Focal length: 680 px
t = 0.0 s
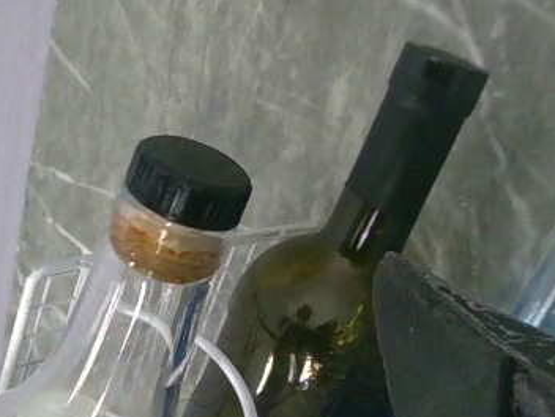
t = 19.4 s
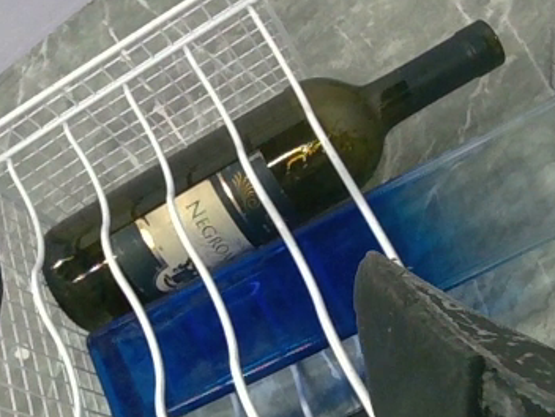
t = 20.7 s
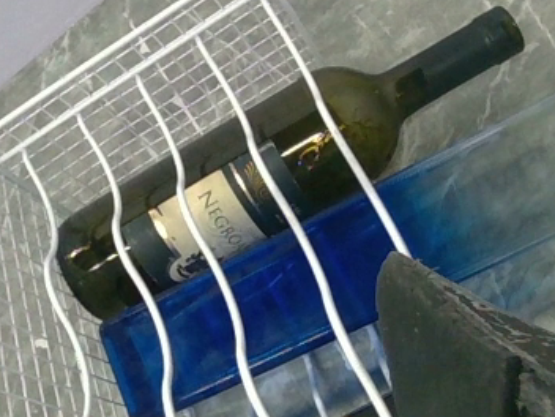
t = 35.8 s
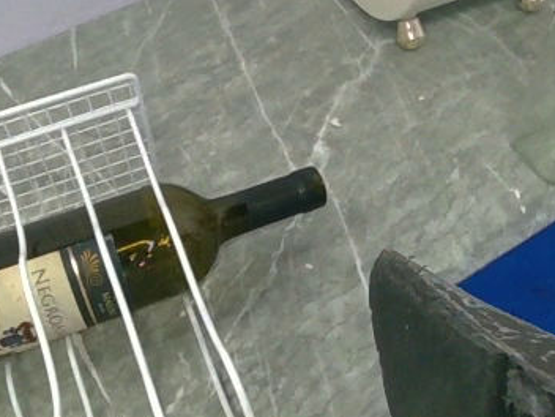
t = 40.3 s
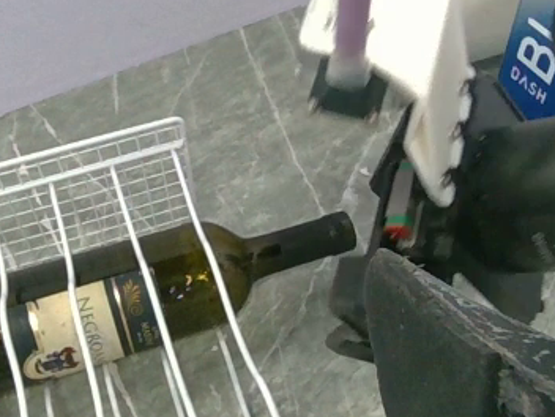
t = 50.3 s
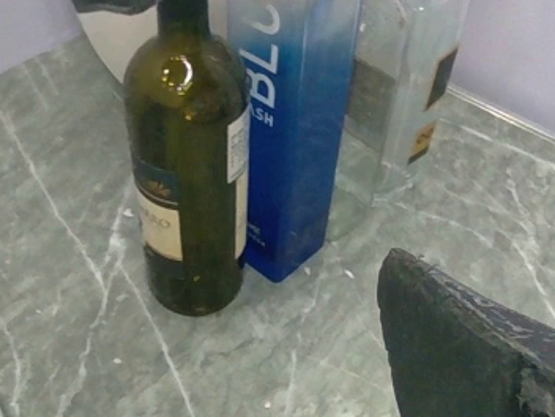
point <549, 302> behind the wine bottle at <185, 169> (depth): 0.14m.
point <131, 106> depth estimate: 0.38m.
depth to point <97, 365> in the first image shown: 0.17m.
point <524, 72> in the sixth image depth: 0.71m.
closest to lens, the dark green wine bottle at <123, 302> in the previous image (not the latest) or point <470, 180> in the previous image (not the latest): Point <470, 180> in the previous image (not the latest).
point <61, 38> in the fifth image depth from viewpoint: 0.65m.
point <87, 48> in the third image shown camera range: 0.60m.
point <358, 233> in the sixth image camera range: 0.57m.
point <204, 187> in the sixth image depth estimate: 0.41m.
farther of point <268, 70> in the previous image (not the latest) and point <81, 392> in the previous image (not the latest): Point <268, 70> in the previous image (not the latest).
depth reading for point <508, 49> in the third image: 0.38m.
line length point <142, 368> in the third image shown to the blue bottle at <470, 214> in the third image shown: 0.18m.
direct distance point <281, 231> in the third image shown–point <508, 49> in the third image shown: 0.16m.
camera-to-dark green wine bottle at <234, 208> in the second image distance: 0.38m.
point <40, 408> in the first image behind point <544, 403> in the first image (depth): 0.11m.
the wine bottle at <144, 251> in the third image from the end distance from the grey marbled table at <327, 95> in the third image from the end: 0.25m.
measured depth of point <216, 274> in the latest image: 0.47m.
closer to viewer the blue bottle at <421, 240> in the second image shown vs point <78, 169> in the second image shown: The blue bottle at <421, 240> in the second image shown.
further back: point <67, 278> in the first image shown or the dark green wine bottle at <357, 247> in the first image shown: Point <67, 278> in the first image shown.
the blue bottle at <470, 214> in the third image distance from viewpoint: 0.33m.
